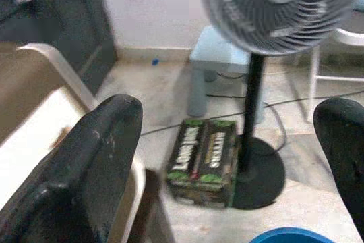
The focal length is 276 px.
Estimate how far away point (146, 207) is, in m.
0.41
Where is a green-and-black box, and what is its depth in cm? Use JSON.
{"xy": [203, 159], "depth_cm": 78.9}
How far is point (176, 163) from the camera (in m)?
0.79
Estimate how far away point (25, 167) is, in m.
0.19
